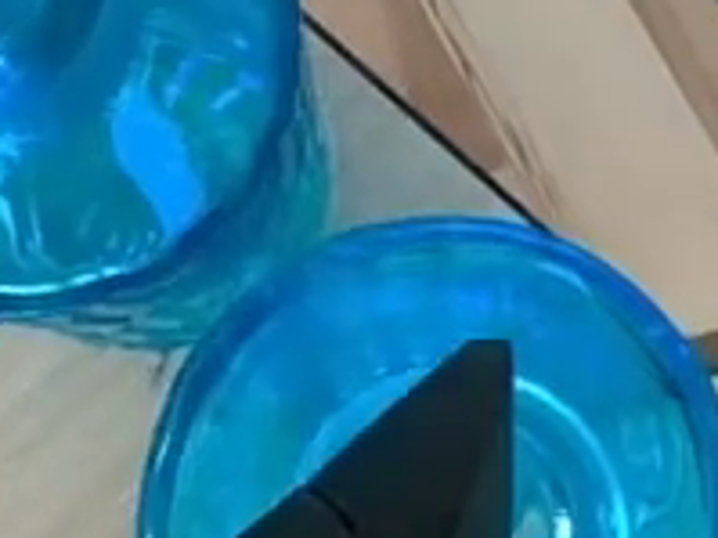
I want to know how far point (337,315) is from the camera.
approx. 12.1 cm
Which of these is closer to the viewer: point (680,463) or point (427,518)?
point (427,518)
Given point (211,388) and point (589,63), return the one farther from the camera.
point (589,63)
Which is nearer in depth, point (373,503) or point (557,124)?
point (373,503)
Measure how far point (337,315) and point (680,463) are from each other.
approx. 3.7 cm
